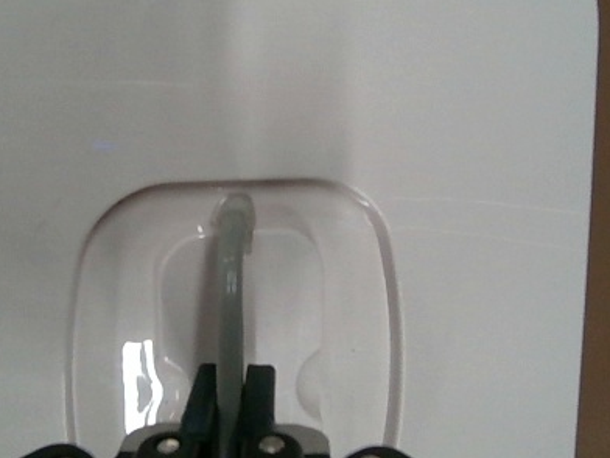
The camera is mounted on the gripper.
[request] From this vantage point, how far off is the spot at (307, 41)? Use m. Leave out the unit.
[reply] 0.158
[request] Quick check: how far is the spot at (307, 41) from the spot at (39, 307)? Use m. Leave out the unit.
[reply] 0.100
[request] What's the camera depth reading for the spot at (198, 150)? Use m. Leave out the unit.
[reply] 0.158
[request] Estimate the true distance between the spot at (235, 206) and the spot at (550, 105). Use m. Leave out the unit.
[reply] 0.094
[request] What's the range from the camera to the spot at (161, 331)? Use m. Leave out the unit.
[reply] 0.165
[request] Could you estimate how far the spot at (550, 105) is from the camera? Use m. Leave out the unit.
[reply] 0.174
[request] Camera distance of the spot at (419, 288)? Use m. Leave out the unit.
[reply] 0.179
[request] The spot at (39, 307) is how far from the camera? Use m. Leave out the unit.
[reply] 0.158
